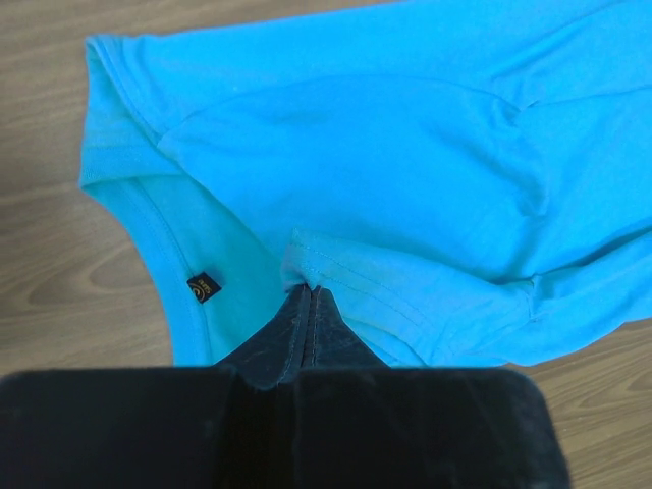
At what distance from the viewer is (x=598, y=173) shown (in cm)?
26.7

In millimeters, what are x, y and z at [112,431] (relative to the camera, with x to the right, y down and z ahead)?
(-17, 14, 31)

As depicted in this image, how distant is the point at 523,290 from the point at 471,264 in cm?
3.9

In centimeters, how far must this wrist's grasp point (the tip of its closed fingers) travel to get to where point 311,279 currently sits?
0.7

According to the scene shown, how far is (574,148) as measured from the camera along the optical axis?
25.9 centimetres

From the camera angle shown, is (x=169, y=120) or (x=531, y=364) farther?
(x=531, y=364)

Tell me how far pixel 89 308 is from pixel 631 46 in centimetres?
37.0

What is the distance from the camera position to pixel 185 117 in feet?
0.68

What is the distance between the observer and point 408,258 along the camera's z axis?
0.812 ft

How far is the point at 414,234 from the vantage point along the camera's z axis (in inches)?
9.95

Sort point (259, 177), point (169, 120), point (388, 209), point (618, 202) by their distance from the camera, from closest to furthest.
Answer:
point (169, 120) < point (259, 177) < point (388, 209) < point (618, 202)

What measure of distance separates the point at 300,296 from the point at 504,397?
98mm

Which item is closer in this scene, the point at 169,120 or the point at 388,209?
the point at 169,120

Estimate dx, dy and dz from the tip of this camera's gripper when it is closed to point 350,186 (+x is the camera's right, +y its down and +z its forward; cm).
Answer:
(1.9, -5.4, 9.0)

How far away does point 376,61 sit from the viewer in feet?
0.74

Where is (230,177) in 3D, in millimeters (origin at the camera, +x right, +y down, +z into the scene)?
(-55, -40, 221)

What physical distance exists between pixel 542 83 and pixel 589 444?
29.7 cm

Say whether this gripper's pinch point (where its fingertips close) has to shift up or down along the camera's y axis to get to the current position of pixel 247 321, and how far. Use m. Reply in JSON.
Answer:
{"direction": "down", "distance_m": 0.028}

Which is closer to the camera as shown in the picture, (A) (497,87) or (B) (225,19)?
(B) (225,19)

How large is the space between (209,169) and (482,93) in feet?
0.54

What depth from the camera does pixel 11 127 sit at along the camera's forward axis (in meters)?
0.20

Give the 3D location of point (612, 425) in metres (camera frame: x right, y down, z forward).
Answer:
(0.240, 0.148, 0.333)

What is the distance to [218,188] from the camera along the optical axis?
0.22 metres

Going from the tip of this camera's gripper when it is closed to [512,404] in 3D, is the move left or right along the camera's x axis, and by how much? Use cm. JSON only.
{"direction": "right", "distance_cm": 2.1}

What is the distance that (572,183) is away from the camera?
26.3cm

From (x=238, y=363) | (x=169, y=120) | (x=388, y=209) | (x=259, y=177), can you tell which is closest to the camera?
(x=238, y=363)

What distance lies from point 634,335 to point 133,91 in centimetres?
38.8
